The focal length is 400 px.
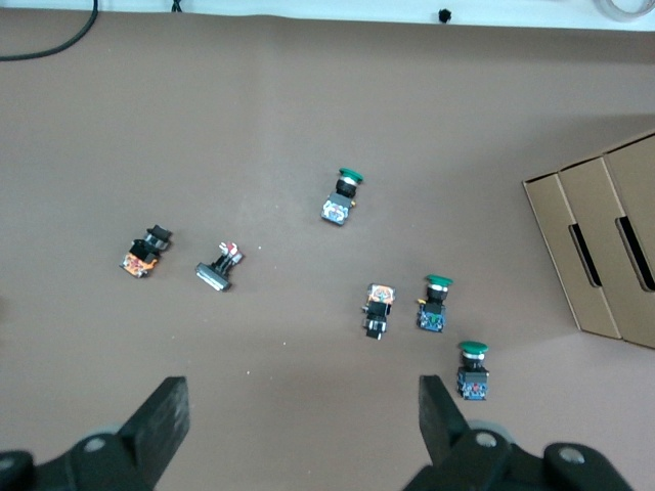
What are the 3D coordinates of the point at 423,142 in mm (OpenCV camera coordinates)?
(141, -158, 598)

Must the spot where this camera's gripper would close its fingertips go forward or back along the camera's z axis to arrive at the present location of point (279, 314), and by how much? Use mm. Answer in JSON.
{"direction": "forward", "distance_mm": 419}

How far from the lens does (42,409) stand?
1.871ft

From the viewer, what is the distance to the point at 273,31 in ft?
1.969

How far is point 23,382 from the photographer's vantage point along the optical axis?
571 mm

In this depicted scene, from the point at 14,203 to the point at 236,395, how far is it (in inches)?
17.10

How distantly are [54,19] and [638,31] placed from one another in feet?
2.934

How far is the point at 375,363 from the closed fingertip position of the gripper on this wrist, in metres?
0.440

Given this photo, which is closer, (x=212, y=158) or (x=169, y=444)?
(x=169, y=444)

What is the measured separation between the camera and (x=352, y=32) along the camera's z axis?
23.74 inches

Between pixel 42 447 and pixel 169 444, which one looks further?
pixel 42 447

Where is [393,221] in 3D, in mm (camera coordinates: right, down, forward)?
(95, -39, 592)

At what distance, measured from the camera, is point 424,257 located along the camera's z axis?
0.591 meters

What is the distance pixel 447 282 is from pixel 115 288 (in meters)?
0.484

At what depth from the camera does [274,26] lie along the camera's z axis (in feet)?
1.971

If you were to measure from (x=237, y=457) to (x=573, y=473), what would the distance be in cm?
57.9

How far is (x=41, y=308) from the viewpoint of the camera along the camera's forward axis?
0.575 m

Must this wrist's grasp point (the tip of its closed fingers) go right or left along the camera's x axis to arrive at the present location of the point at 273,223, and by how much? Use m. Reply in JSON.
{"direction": "left", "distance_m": 0.073}

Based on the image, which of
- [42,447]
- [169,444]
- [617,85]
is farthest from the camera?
[617,85]

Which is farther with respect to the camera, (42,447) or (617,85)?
(617,85)

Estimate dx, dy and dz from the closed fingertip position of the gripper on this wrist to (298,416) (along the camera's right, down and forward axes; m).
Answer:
(-0.036, 0.189, 0.414)

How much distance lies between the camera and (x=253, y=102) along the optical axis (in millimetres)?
595

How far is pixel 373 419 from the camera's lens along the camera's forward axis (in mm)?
579

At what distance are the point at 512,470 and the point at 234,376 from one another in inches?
20.96

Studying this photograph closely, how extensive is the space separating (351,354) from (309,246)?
0.171 m

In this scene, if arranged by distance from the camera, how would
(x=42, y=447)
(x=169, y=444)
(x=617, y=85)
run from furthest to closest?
(x=617, y=85)
(x=42, y=447)
(x=169, y=444)

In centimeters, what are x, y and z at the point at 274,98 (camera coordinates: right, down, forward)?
(-8.3, -22.4, 59.6)
